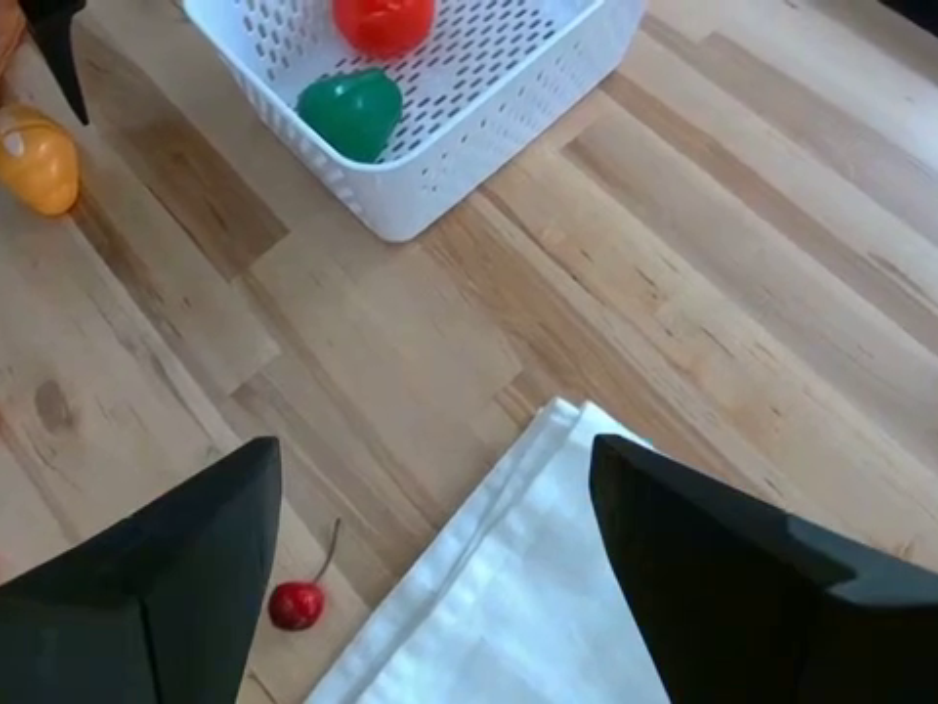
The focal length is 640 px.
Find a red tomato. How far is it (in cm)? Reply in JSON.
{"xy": [378, 38], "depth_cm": 33.0}
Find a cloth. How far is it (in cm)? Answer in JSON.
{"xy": [503, 626], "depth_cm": 25.9}
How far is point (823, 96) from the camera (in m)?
0.327
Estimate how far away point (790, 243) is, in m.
0.306
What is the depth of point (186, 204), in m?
0.354
